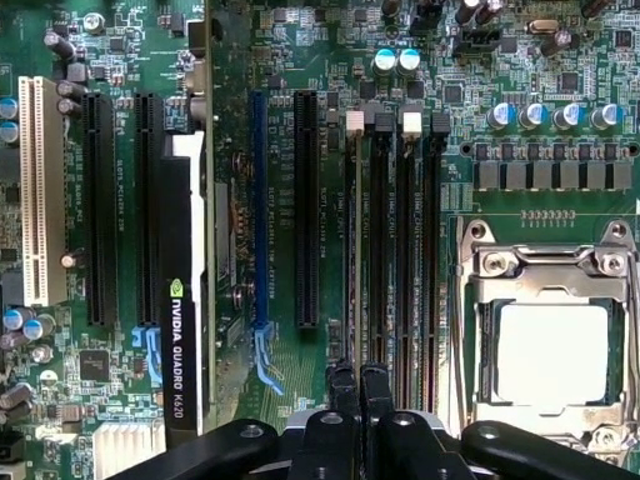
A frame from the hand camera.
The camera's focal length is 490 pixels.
Operator: farther from camera: the square silver processor socket at (555, 350) than the upright black NVIDIA graphics card at (183, 313)?
Robot: yes
Operator: Depth of point (578, 283) minus depth of the green motherboard at (230, 50) (centimetres)? Leave out the unit.
Robot: 4.8
Operator: Find the depth of point (221, 135). (in centimetres) Leave out the unit.
Robot: 13.4
Operator: Along the viewing direction, how far away is point (88, 153) (centimetres)? Leave out the unit.
Robot: 18.9
Operator: Could you estimate how far point (435, 259) is from the camera (centimetres)? Leave out the unit.
Robot: 19.5
